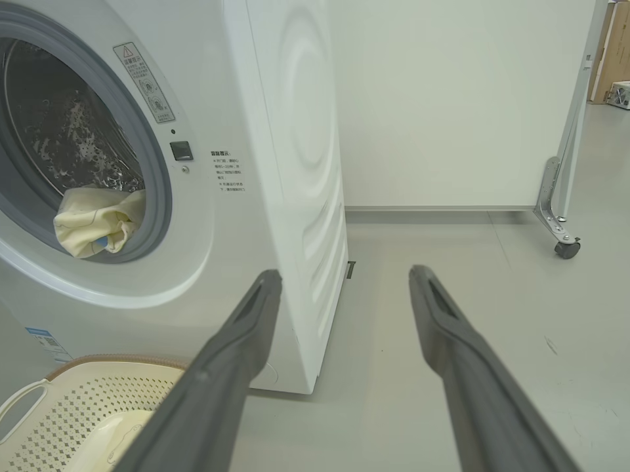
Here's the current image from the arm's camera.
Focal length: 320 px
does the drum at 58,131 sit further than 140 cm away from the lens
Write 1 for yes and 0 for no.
0
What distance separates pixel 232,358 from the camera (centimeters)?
about 8.2 cm
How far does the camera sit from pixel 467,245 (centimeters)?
about 94.2 cm
